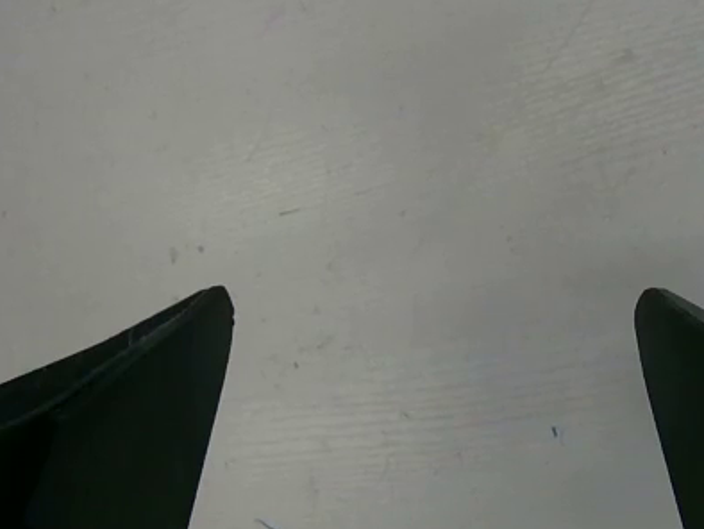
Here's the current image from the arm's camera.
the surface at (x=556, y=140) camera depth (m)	0.258
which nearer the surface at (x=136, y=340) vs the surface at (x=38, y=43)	surface at (x=136, y=340)
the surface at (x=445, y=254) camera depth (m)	0.281
